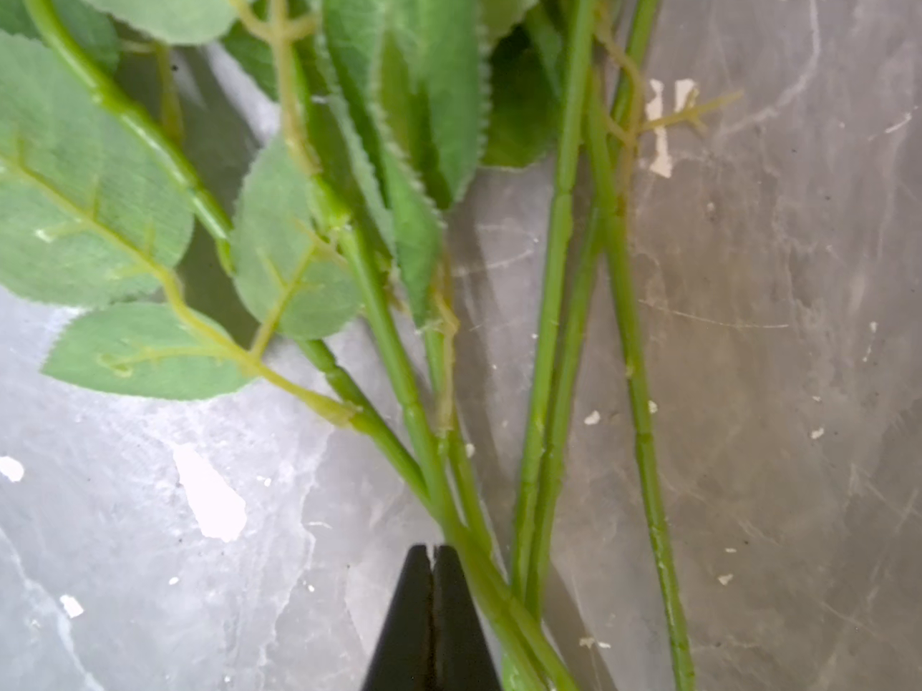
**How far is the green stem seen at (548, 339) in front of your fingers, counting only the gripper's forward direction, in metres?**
0.05 m.

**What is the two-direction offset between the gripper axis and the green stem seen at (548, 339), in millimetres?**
Right by 32 mm, up by 21 mm.

